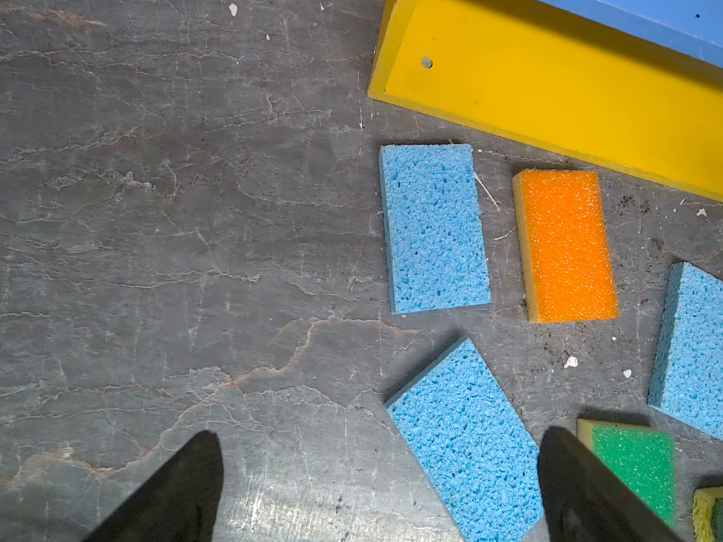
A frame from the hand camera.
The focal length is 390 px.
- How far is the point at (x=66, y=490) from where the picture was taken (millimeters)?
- About 257 millimeters from the camera.
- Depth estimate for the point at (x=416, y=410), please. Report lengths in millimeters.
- It's 276 millimeters away.
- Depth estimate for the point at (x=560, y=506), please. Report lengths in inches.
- Roughly 3.5 inches from the viewpoint.
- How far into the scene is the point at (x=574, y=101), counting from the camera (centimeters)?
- Around 33.2 centimeters.
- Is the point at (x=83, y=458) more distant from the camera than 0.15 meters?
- Yes.
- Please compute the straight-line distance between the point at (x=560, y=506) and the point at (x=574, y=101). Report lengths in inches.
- Straight line: 13.5 inches.
